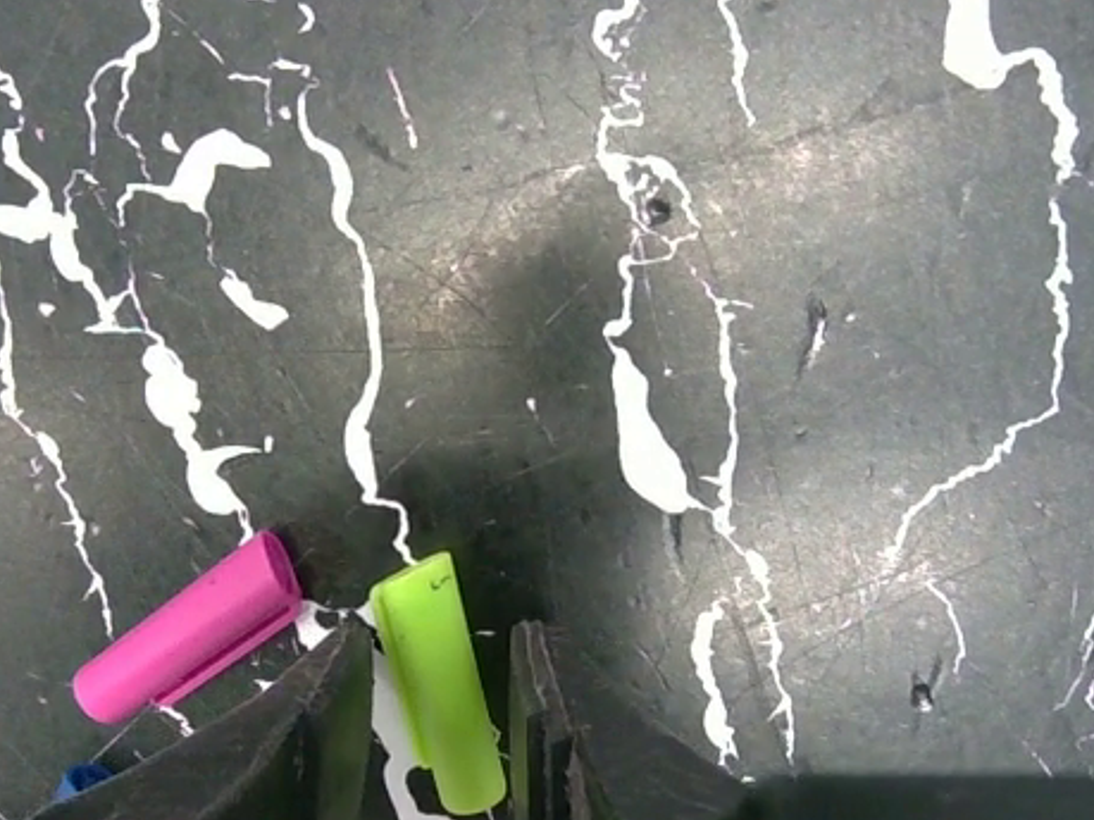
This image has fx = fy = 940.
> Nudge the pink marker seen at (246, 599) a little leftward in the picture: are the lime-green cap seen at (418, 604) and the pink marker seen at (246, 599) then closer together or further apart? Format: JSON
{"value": "further apart"}
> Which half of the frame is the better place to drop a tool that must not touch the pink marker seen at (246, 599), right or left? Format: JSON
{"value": "right"}
